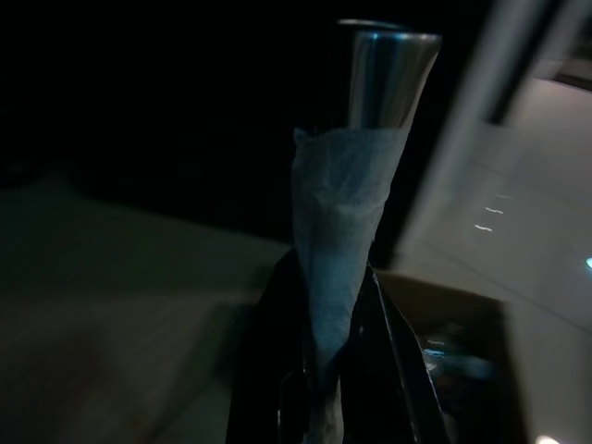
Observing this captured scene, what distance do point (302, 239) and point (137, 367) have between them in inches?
33.59

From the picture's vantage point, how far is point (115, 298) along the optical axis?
86.5 centimetres

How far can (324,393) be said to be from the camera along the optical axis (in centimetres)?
7.4

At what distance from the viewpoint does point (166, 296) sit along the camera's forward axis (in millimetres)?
878

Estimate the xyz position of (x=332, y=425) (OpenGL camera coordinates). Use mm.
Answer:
(8, -43, -80)

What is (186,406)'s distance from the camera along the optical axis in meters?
0.762

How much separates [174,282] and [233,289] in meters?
0.144

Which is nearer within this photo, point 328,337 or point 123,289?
point 328,337

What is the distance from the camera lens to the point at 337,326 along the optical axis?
0.069 meters

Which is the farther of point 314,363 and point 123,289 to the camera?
point 123,289

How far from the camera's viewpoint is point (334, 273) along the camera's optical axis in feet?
0.214

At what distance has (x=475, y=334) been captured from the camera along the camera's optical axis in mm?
746

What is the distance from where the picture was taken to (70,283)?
880mm

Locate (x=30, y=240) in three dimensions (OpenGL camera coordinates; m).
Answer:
(-0.676, -0.044, -0.950)

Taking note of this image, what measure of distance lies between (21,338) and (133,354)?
24.9cm

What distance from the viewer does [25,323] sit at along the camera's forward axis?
82.1cm

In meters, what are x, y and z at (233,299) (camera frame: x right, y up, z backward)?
(-0.144, -0.179, -0.885)

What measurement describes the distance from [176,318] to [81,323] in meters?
0.207

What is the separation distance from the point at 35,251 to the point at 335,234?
1.088m

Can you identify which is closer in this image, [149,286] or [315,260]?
[315,260]

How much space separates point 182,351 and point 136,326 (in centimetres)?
12.2
